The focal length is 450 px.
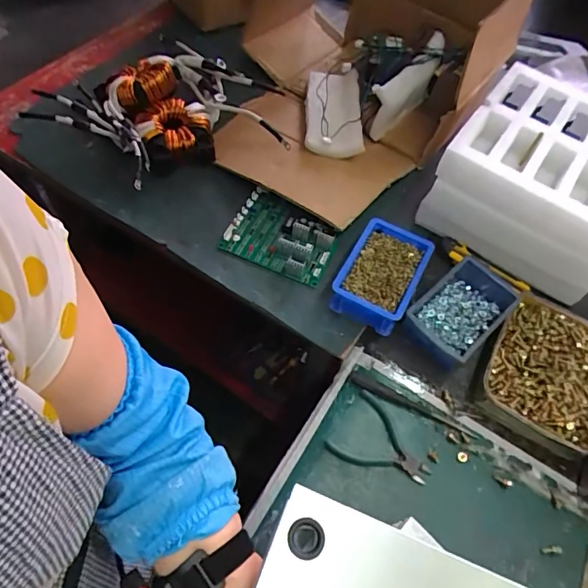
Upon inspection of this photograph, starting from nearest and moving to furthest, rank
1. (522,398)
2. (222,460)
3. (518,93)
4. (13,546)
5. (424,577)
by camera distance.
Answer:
(13,546) < (424,577) < (222,460) < (522,398) < (518,93)

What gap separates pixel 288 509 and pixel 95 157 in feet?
2.010

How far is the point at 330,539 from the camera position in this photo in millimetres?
356

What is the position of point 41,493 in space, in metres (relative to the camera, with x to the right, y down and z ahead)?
(-0.138, 0.109, 0.245)

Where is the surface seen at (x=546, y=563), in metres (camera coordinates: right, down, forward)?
(0.273, 0.293, 0.485)

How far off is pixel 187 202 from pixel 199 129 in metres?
0.121

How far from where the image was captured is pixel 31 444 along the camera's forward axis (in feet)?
0.781

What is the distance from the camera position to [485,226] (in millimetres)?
629

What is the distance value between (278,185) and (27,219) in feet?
1.754

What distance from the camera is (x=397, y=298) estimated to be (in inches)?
23.59

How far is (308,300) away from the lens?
24.85 inches

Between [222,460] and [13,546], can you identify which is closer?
[13,546]

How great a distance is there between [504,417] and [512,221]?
25.4cm

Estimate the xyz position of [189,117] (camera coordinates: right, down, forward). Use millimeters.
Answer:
(-169, -285, 721)

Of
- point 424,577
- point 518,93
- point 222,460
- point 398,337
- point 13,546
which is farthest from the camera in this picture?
point 518,93

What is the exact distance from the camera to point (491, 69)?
2.442 feet

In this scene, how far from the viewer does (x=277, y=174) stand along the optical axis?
2.417 ft

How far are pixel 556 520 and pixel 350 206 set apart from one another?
499 mm

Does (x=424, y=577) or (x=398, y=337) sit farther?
(x=398, y=337)

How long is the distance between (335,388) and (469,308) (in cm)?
23.0

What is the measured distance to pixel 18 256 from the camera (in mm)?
230

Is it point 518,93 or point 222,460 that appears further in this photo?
point 518,93

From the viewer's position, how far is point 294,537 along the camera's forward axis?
0.356 meters
